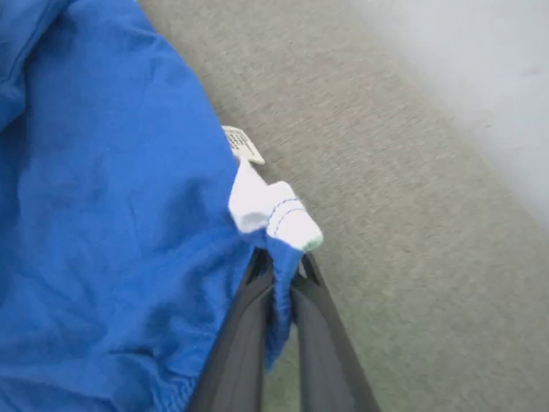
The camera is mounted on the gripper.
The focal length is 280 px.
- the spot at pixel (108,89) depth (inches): 6.2
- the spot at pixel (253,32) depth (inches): 8.2
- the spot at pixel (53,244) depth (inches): 5.3
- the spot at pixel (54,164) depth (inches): 5.7
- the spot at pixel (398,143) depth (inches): 7.7
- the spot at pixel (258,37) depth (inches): 8.1
